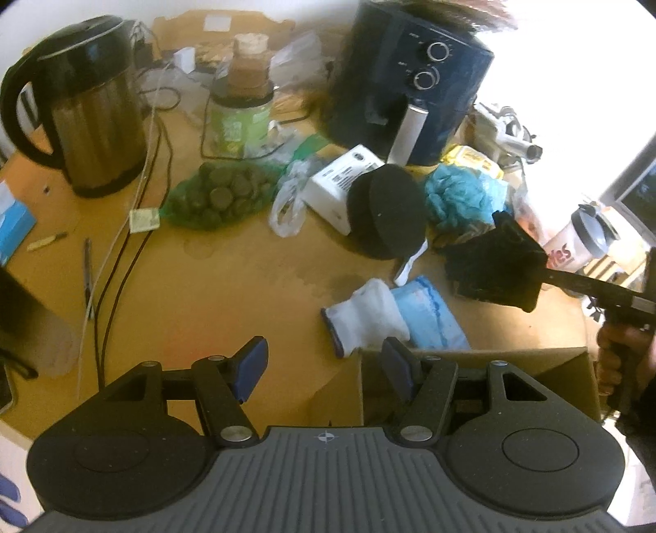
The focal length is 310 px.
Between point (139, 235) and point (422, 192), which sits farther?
point (422, 192)

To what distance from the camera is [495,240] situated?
1.191 feet

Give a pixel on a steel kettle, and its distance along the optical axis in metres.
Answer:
[90, 111], 0.264 metres

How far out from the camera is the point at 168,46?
1.928 ft

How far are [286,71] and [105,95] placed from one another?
16.35 inches

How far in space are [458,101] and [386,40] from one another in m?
0.164

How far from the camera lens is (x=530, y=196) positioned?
51.0cm

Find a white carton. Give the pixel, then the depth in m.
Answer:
[345, 181], 0.410 m

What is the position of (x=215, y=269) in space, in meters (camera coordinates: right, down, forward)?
(-0.137, -0.004, 0.365)

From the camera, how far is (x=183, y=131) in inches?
18.83

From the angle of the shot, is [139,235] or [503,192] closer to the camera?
[139,235]

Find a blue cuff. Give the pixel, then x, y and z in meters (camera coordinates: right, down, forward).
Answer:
[333,333], at (0.009, 0.068, 0.338)

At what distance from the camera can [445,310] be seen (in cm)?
38.4

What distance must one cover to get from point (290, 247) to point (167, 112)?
1.348ft

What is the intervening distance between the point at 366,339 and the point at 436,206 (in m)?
0.248

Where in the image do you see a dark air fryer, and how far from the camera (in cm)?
[414,90], 39.9 cm

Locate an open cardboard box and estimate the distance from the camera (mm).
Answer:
(566, 369), 238 mm

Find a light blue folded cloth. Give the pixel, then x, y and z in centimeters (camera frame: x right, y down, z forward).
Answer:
(435, 316), at (14.4, 5.6, 37.7)

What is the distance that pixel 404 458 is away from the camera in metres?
0.051

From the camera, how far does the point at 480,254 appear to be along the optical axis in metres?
0.375

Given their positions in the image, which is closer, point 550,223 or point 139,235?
point 139,235

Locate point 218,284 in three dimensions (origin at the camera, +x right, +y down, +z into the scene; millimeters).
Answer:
(-130, 14, 357)

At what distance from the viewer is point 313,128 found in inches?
21.70
